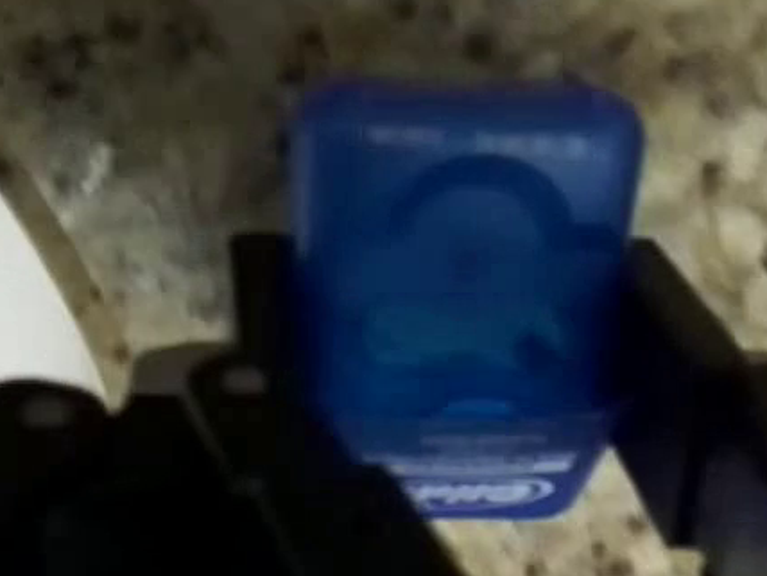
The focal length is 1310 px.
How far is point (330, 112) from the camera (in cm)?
15.4
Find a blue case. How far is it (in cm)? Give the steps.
Pixel: (461, 183)
Endpoints: (463, 515), (467, 86)
Size in pixels = √((467 - 463)² + (515 - 86)²) = 429 px
Actual size ≈ 5.3 cm
Depth = focal length × actual size / size in pixels = 1310 × 5.3 / 429 = 16.2 cm
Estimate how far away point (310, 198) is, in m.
0.155
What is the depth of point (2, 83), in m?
0.181
